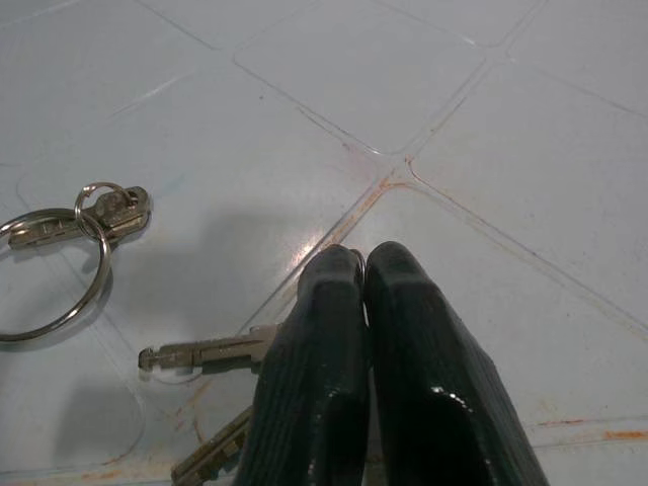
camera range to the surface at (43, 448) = 3.7 in.
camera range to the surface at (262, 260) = 4.9 in.
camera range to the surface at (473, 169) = 5.9 in.
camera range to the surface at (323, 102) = 6.9 in.
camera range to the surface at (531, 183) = 5.7 in.
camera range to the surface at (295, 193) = 5.6 in.
